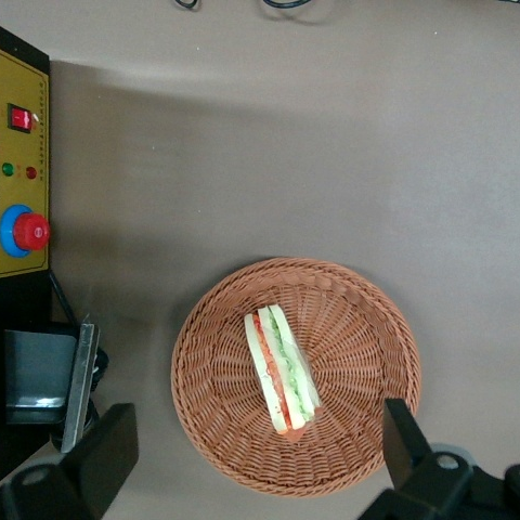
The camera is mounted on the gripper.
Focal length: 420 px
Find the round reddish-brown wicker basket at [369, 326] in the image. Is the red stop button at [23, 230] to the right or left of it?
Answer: left
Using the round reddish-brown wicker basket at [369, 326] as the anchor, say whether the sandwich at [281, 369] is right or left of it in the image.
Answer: left
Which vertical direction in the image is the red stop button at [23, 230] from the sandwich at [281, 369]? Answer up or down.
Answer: up
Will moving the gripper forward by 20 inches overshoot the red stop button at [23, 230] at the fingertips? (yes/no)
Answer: yes
